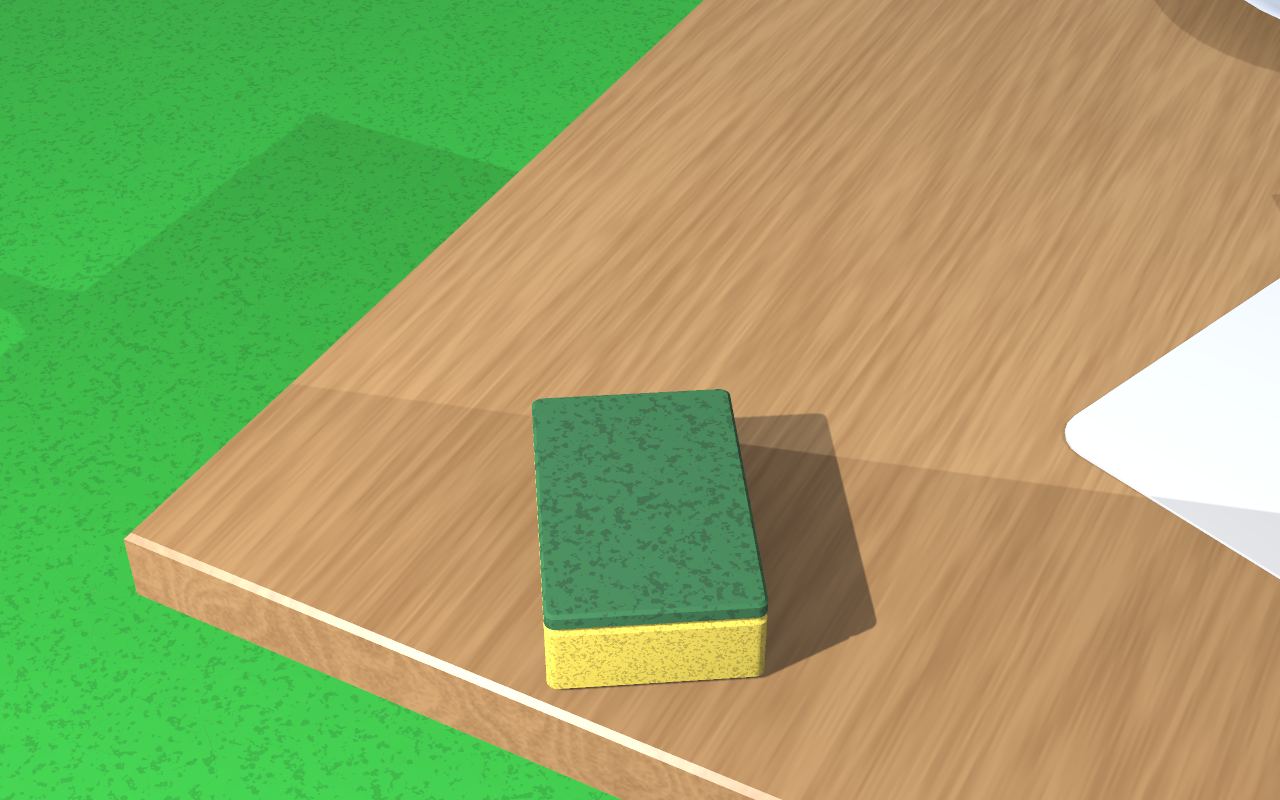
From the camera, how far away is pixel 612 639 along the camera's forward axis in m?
0.53

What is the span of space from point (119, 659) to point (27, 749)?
11.9cm

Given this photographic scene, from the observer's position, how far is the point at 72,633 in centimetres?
170.2

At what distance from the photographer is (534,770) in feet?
5.17

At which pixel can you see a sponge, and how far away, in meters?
[646,541], 0.548 meters

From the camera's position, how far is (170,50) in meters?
2.55

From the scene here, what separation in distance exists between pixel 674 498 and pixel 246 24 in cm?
219.6

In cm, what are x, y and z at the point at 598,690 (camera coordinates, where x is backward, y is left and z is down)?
(-54.6, 1.2, 8.6)

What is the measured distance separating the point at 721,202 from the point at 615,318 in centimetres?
8.8

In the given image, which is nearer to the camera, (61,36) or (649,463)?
(649,463)

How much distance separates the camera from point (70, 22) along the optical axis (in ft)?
8.58

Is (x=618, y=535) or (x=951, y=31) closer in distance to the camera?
(x=618, y=535)

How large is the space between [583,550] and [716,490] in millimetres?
48

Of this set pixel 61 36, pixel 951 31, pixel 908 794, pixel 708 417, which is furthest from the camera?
pixel 61 36

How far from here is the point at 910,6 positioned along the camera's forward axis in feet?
2.88

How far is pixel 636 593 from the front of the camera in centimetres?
53.2

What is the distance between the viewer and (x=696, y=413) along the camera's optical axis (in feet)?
1.95

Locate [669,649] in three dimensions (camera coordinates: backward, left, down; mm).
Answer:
(-537, -9, 72)
